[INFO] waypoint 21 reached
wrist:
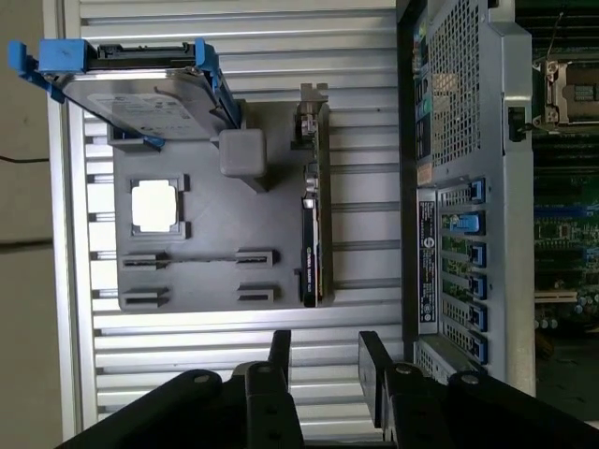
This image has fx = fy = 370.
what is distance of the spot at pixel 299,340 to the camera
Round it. 38 cm
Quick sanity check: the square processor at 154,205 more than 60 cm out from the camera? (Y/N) N
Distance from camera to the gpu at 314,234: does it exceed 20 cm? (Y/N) Y
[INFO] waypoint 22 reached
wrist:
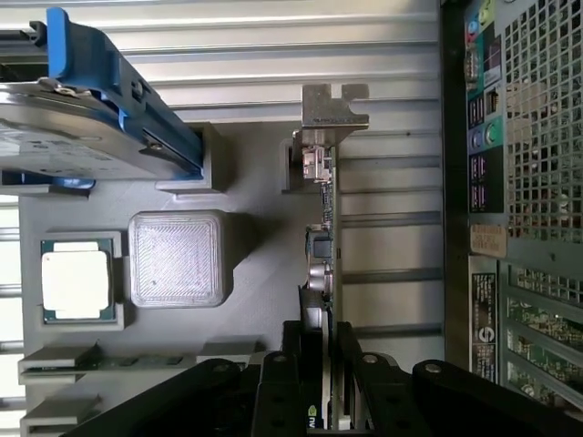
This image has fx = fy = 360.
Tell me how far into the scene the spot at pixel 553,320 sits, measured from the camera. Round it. 18 cm
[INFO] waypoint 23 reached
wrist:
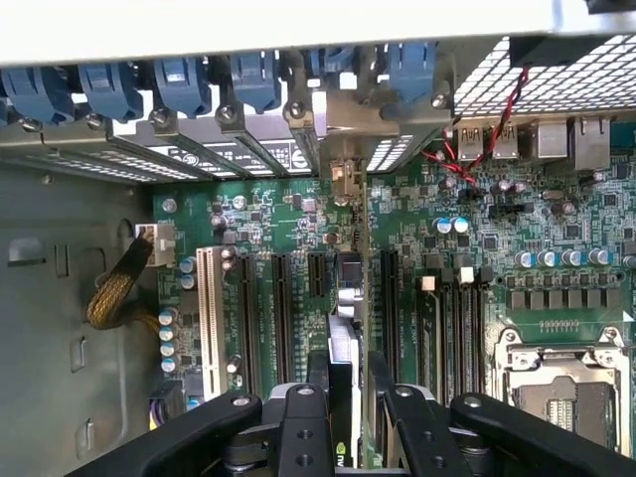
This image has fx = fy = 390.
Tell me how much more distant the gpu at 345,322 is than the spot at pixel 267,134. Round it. 5 cm
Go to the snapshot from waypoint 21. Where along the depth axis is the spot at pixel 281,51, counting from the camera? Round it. 38 cm
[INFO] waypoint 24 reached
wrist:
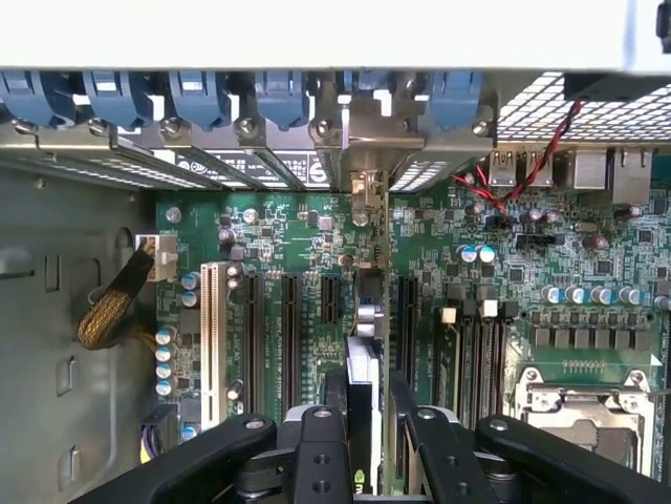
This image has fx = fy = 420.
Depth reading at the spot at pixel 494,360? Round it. 22 cm
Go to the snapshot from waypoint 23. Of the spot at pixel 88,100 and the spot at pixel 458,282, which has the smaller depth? The spot at pixel 88,100
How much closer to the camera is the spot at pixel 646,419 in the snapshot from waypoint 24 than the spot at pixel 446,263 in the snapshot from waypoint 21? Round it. 12 cm
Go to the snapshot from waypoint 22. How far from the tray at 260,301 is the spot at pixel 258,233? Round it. 5 cm
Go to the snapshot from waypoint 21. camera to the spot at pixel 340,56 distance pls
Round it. 38 cm
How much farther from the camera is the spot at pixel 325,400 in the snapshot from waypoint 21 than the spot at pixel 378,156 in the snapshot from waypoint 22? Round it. 13 cm
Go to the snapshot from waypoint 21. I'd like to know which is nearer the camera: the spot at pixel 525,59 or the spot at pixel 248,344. The spot at pixel 525,59
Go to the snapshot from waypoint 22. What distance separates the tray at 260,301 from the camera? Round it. 25 cm
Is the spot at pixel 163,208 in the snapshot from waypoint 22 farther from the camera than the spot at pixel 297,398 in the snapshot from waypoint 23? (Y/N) Y
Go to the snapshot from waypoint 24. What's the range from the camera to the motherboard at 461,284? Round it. 21 cm
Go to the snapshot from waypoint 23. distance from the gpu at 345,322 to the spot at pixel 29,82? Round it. 14 cm
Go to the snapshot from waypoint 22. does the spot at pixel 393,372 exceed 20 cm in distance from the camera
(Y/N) N
